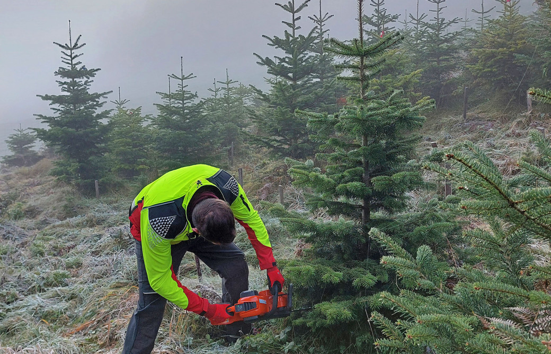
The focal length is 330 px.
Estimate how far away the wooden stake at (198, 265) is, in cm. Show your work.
Endpoints: (196, 255), (200, 279)
Physical size ≈ 32.1 cm
Size in pixels = √((200 − 196)² + (279 − 255)²) = 24 px
Depth = focal length × physical size / size in pixels = 330 × 32.1 / 24 = 441.4 cm
